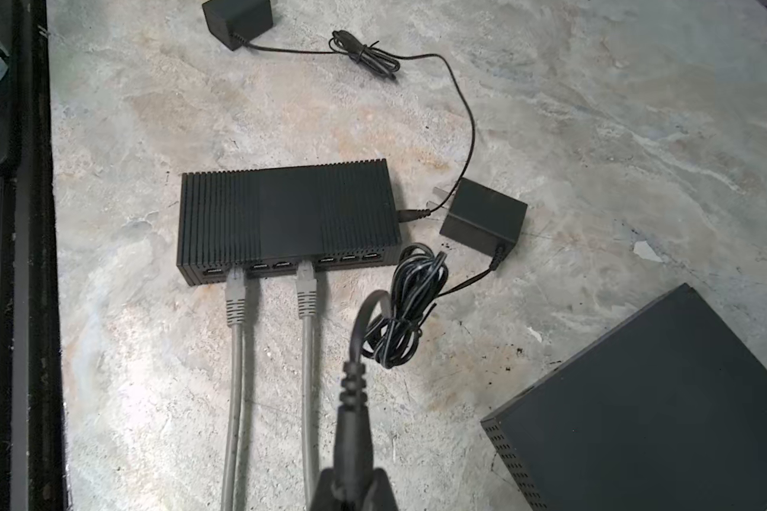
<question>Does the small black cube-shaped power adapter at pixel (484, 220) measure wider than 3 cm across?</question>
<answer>Yes</answer>
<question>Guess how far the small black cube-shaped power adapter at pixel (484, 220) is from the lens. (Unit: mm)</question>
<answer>266 mm</answer>
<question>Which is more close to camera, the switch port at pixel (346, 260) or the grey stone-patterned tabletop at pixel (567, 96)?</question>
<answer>The switch port</answer>
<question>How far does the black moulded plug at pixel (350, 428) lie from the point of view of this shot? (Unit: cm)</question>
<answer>8.3 cm</answer>
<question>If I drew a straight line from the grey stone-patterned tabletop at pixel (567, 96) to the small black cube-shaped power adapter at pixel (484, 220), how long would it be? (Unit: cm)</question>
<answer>17.8 cm</answer>
